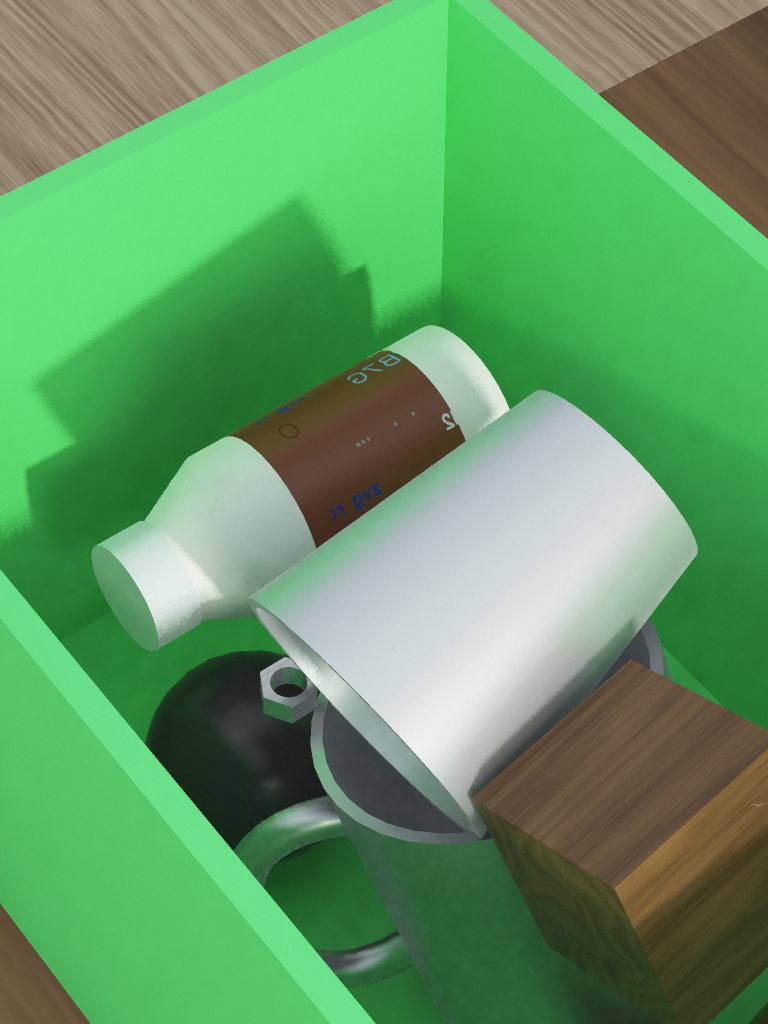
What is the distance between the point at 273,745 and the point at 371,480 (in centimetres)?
7.1

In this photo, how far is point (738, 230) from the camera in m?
0.61

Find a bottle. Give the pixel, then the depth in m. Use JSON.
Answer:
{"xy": [292, 484], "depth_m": 0.643}

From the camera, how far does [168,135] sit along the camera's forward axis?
627mm

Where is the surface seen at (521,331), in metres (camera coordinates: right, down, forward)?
(0.038, -0.050, 0.716)

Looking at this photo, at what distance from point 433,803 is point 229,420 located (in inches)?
6.35

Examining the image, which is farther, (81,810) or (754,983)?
(754,983)

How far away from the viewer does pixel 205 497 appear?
642 millimetres

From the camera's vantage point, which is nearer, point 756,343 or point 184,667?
point 756,343

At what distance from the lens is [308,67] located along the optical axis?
2.110ft

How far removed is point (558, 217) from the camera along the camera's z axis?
668 millimetres

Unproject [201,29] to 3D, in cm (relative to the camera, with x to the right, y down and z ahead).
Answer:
(-14.9, -39.4, 212.9)

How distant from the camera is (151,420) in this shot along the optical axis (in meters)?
0.70

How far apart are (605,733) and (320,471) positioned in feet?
0.42

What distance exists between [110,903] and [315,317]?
0.648ft

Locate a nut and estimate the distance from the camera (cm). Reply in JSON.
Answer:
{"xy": [286, 705], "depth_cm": 61.0}

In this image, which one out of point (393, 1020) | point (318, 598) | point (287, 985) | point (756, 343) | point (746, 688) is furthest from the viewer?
point (746, 688)

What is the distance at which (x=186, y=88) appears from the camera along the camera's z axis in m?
2.08

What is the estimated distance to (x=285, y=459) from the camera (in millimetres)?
646
